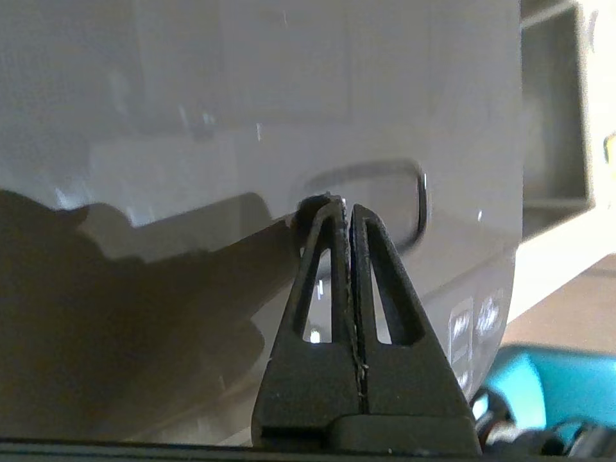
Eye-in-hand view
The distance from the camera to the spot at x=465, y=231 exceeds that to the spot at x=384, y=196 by 39 millimeters.
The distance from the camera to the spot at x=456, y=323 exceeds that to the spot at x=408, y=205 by 27 millimeters.
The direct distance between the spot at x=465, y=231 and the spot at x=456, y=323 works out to 45 millimeters.
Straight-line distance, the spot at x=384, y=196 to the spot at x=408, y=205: 16 millimeters.
